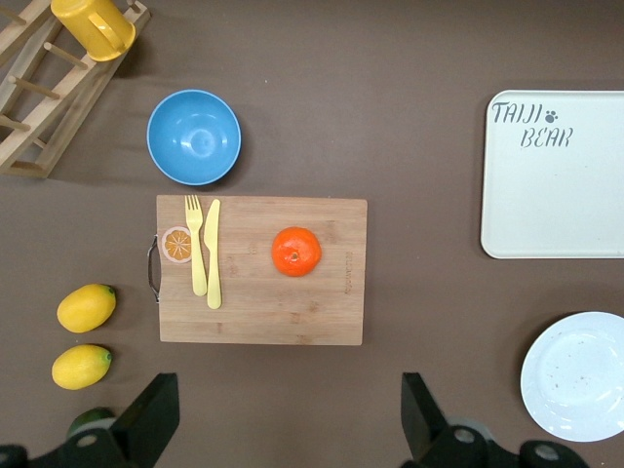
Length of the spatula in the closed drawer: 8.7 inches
How far must I push the gripper forward so the fingertips line up with the orange at <295, 251>? Report lengths in centimeters.
38.0
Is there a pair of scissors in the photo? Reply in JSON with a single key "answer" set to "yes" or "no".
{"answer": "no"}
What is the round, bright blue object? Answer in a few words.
A blue bowl
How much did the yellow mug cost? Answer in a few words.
Can't tell from the photo
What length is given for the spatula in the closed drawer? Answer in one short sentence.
The spatula's length is given as 8.7 inches.
